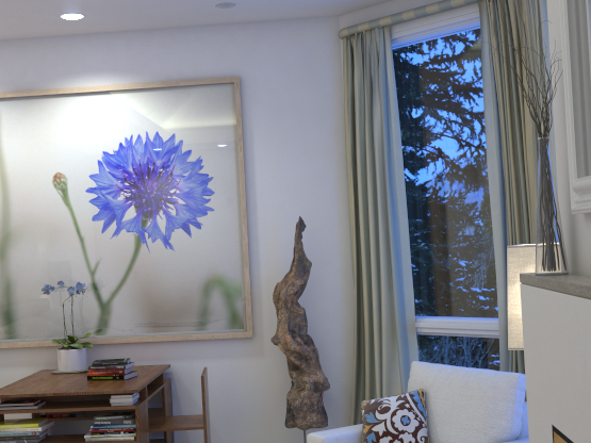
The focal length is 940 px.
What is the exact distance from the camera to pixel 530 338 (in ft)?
8.16

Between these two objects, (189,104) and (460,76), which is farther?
(189,104)

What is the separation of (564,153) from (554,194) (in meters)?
0.12

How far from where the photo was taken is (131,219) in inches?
209

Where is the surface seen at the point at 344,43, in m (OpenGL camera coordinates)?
(0.27, 0.98, -5.21)

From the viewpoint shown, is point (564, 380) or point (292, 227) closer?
point (564, 380)

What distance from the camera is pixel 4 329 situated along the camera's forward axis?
17.5ft

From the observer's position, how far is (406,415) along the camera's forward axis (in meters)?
3.87

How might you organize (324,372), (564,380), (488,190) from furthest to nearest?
(324,372), (488,190), (564,380)

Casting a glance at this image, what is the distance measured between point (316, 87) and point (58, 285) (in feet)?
6.05

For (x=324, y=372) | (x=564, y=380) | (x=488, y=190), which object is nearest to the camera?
(x=564, y=380)

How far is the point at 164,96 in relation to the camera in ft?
17.4

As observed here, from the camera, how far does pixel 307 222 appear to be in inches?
208

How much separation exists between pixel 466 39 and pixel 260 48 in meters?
1.18

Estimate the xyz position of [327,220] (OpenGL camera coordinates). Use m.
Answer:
(0.18, 0.00, -5.27)

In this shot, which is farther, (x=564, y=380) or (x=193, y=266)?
(x=193, y=266)

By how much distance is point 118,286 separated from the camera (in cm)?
530

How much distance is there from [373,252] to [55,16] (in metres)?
2.09

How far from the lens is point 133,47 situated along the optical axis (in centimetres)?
534

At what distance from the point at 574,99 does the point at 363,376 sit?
321 centimetres

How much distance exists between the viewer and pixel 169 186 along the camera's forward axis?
5.30 metres

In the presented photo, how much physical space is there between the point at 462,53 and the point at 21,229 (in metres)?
2.62

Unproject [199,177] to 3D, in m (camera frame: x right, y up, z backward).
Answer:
(-0.54, 0.25, -5.29)
